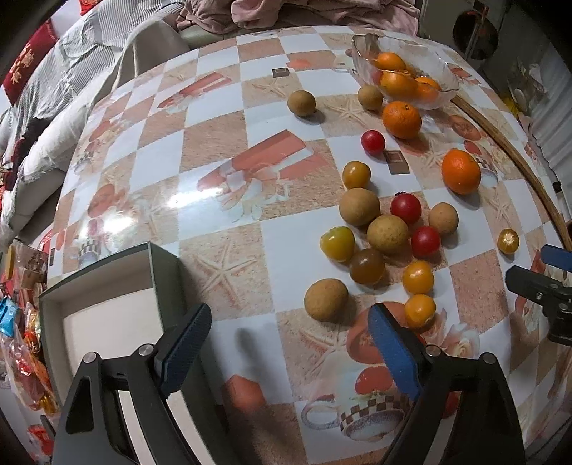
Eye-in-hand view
Does the tan round longan @ (x=326, y=299) fall at a range of less than 0.05 m from the camera? Write 1 for yes and 0 for no.
0

Checking: how far is the yellow cherry tomato @ (x=420, y=310) from my camera right now, in m? Tell me briefly.
I'd say 0.111 m.

closer to camera: pixel (x=315, y=325) or pixel (x=292, y=115)? Tell me briefly.
I'd say pixel (x=315, y=325).

Estimate, in the real 3D scene, the distance from the tan round longan @ (x=326, y=299) to the yellow cherry tomato @ (x=420, y=310). Use m. Tell me briefly.
My estimate is 0.060 m.

